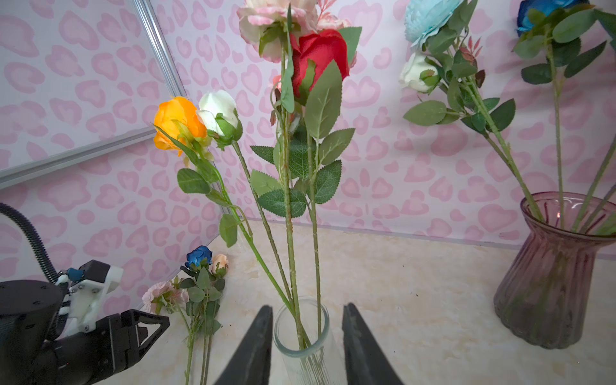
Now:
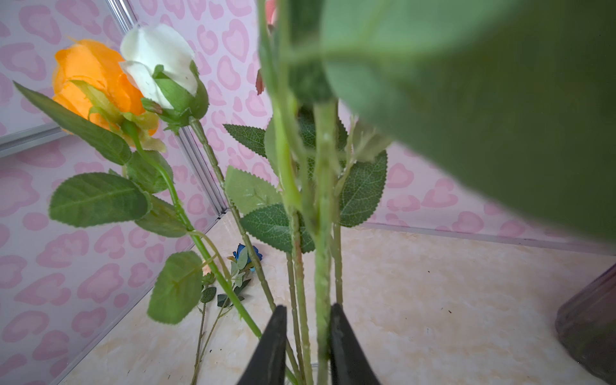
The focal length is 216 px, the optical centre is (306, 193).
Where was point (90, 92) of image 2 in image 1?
[179, 125]
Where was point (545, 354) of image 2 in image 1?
[485, 323]
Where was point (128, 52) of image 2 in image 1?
[202, 105]
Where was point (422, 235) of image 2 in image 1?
[401, 238]
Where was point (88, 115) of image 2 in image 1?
[177, 137]
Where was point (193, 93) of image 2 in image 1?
[235, 127]
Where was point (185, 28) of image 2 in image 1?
[212, 69]
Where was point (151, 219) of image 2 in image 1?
[211, 196]
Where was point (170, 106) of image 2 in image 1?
[223, 134]
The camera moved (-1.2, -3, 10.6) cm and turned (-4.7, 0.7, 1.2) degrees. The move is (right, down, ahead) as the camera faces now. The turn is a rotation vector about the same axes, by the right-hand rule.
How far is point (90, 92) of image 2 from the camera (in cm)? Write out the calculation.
In image 1: (179, 125)
Lens distortion: small
With the camera's turn undone = (179, 125) rotated by (4.7, -0.7, -1.2) degrees = (170, 107)
Disparity in x = 170 - 90 = 80 px
Pixels from centre = 170 - 306 = -136 px
Depth = (focal length × move right - pixels from centre × move ahead) / disparity = (216 × (-1.2) - (-136) × 10.6) / 80 = (-259.2 - (-1441.6)) / 80 = 1182.4 / 80 = 14.8 cm
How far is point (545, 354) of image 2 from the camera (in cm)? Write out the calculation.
In image 1: (485, 323)
Lens distortion: small, but non-square pixels can throw off triangulation
Depth ≈ 29.7 cm
